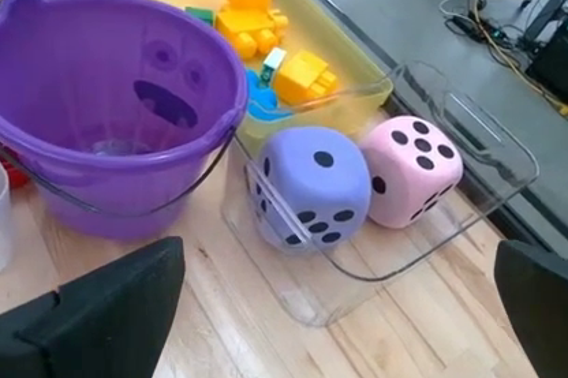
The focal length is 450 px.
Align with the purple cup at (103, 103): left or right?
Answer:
left
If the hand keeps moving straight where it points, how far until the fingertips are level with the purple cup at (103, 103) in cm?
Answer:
27.3
